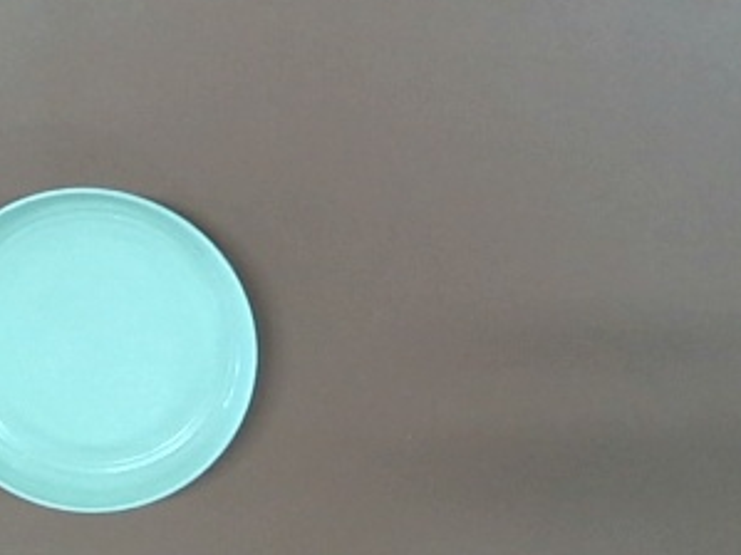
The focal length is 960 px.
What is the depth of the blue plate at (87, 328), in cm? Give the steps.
True span ≈ 19.9 cm
Edge pixels: (89, 189), (89, 511)
Span in pixels = 511 − 189 = 322 px
Distance from the camera = focal length × true span / span in pixels = 960 × 19.9 / 322 = 59.3 cm
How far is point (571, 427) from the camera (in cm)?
59.9
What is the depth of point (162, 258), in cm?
57.3
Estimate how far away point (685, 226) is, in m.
0.575
